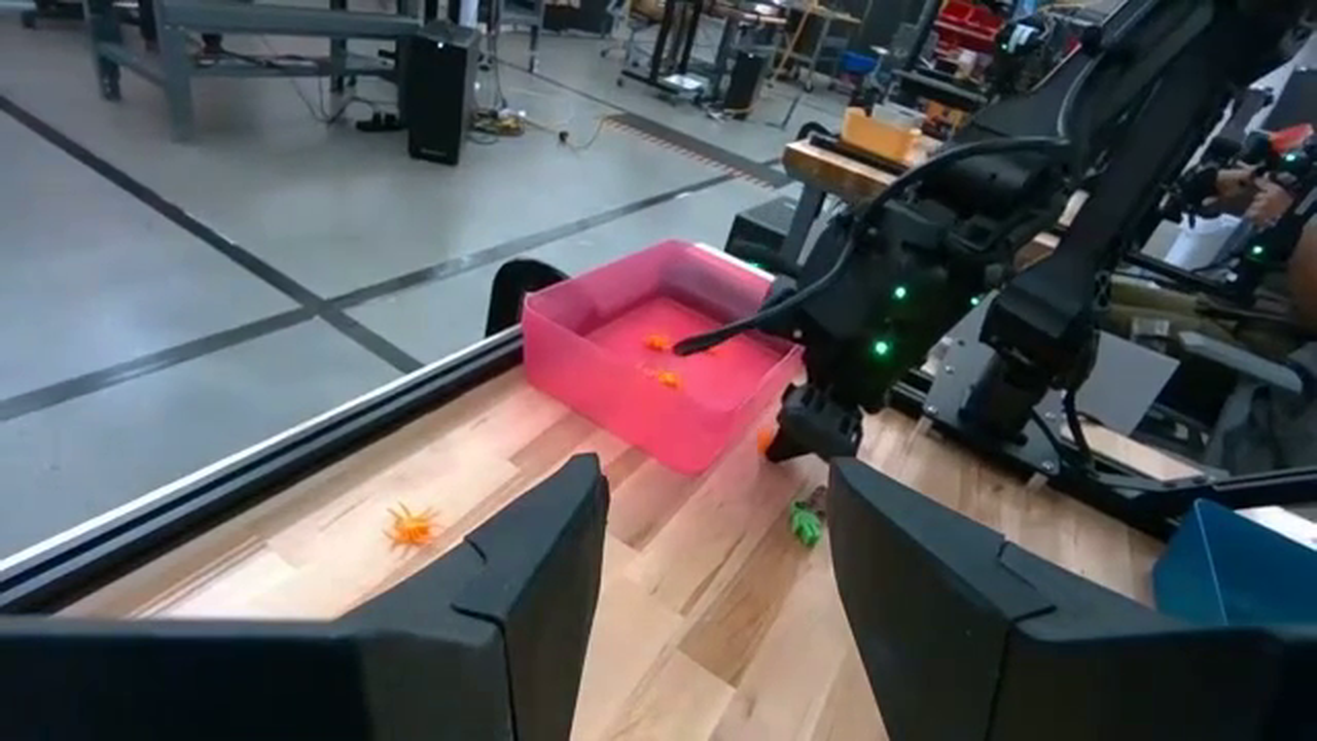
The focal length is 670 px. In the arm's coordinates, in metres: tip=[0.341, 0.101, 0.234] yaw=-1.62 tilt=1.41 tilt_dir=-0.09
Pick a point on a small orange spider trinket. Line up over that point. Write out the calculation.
Small orange spider trinket: at (414, 534)
Where the gripper would land: below the picture
Offset right in the picture ≈ -0.103 m
Offset up in the picture ≈ 0.204 m
Picture right, in the arm's axes = (cos(yaw), sin(yaw)) = (cos(-1.62), sin(-1.62)) = (-0.049, -0.999)
Picture up, in the arm's axes = (-sin(yaw), cos(yaw)) = (0.999, -0.049)
Move = offset right × picture right + offset up × picture up = -0.103 × (-0.049, -0.999) + 0.204 × (0.999, -0.049) = (0.209, 0.093) m
New position = tip + move = (0.341, 0.101) + (0.209, 0.093) = (0.550, 0.194) m
Length of the move = √(0.209² + 0.093²) = 0.229 m
Lined up before the move (within 0.02 m)? 0.229 ≥ 0.02, so no
